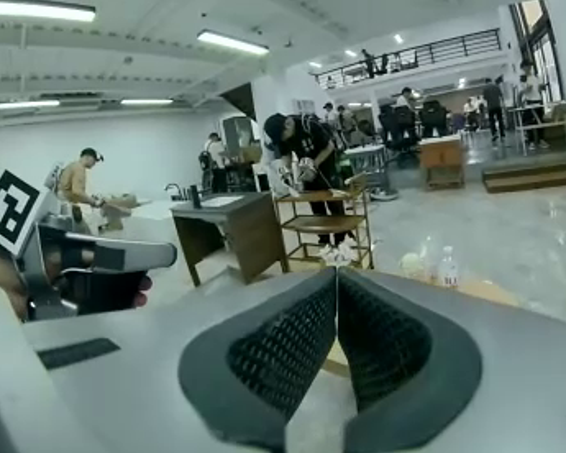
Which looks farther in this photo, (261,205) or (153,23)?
(153,23)

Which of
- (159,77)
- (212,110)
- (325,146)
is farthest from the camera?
(212,110)

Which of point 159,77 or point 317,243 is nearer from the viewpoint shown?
point 317,243

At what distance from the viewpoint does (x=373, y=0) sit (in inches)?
82.39

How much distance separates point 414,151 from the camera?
410.2 centimetres

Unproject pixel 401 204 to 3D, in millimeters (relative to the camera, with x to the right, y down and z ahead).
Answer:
(1545, -235, 3035)

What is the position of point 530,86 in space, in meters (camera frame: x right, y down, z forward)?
(3.713, -1.868, 2.105)

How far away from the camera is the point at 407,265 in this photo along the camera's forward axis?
0.824 m

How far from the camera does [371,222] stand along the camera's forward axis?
9.083ft

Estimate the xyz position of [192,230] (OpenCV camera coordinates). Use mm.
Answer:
(-801, 57, 2274)

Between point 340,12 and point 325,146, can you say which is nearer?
point 325,146

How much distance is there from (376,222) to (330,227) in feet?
3.891

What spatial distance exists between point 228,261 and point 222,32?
115.64 inches

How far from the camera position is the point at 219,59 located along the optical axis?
138.03 inches

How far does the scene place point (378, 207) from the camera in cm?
315.7

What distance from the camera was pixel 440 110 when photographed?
3203mm

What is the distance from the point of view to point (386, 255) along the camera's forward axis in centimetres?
204.3

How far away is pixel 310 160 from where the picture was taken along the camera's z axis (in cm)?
183.8

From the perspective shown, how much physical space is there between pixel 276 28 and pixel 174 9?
4.787 feet

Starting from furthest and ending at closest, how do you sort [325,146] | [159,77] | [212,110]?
1. [212,110]
2. [159,77]
3. [325,146]

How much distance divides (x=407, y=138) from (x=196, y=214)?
12.770 feet

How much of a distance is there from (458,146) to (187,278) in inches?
142.07

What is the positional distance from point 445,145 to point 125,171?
6.119 metres
